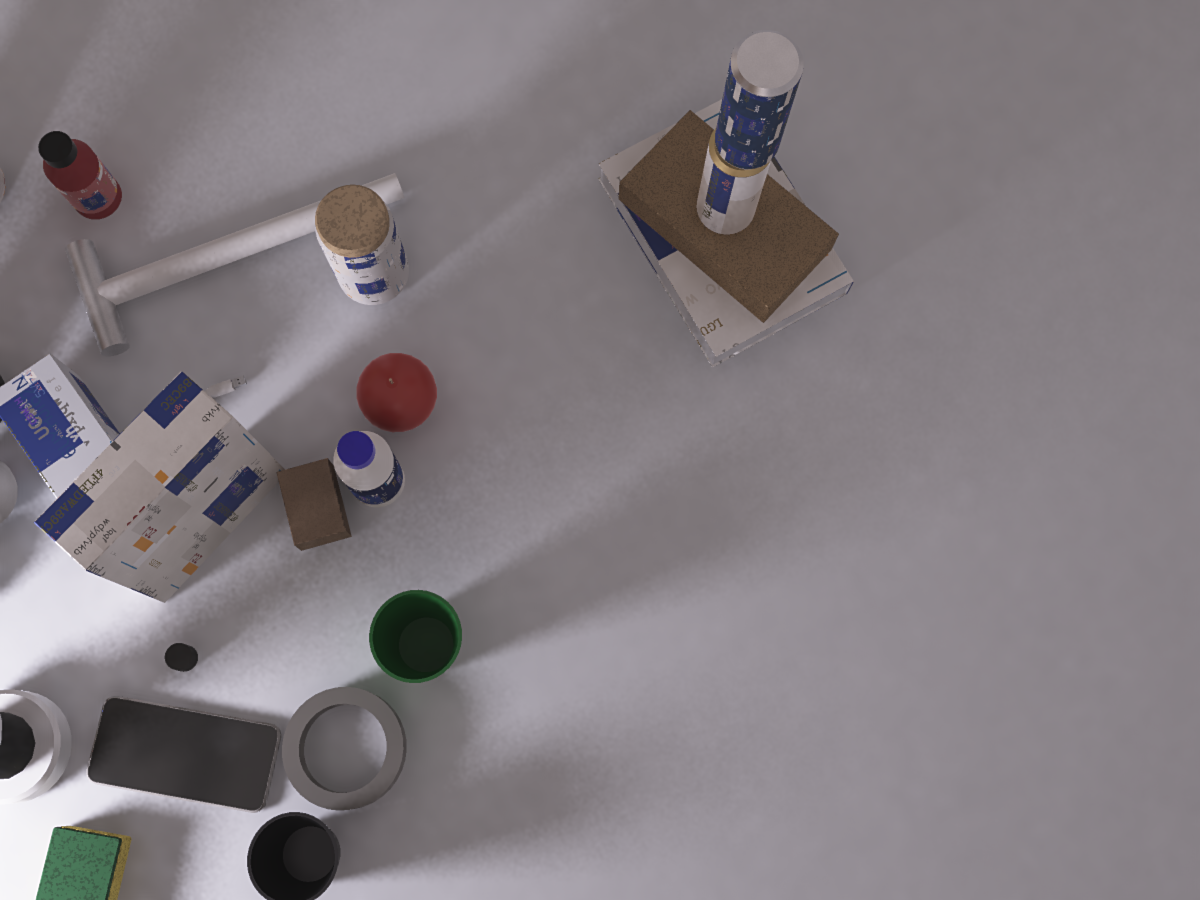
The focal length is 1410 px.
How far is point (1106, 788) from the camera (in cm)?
124.3
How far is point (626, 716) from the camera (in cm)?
125.1
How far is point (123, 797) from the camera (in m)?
1.231
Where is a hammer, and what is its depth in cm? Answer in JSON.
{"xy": [184, 265], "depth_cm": 131.5}
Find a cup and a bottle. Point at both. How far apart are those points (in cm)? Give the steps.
Cup: pixel (293, 857), depth ≈ 121.7 cm
Bottle: pixel (369, 468), depth ≈ 118.4 cm
Offset in the image plane ≈ 34.4 cm
Depth offset = 121.7 - 118.4 = 3.3 cm
Total distance = √(offset in the image plane² + depth offset²) = √(34.4² + 3.3²) = 34.6 cm
